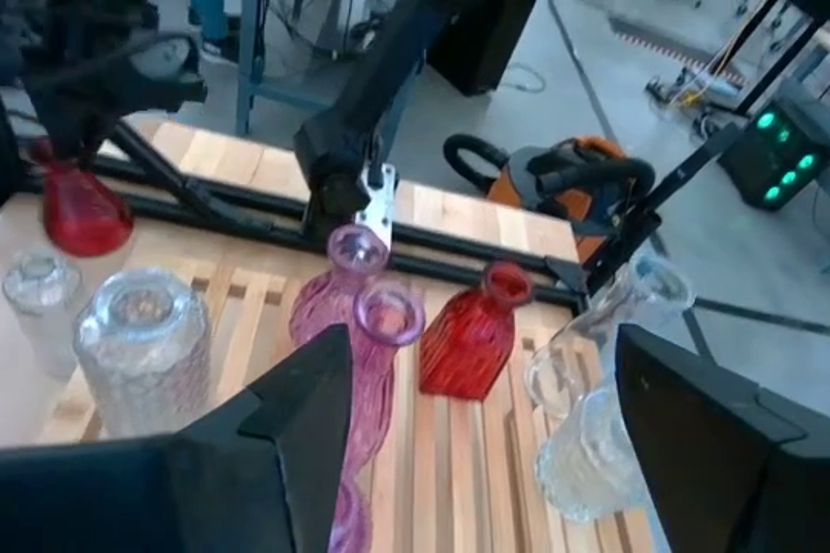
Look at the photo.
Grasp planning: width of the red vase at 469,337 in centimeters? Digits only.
5.6
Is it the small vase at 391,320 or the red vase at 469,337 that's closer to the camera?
small vase
